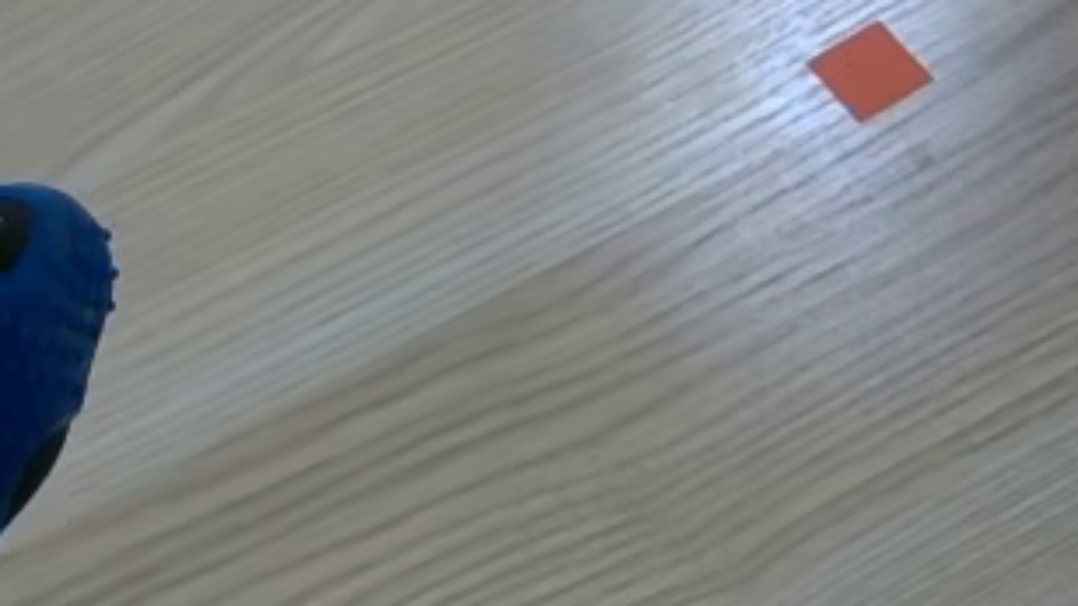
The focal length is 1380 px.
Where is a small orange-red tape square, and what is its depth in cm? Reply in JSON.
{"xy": [869, 71], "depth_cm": 31.5}
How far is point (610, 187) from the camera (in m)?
0.315
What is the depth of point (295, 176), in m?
0.330
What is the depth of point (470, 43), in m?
0.336
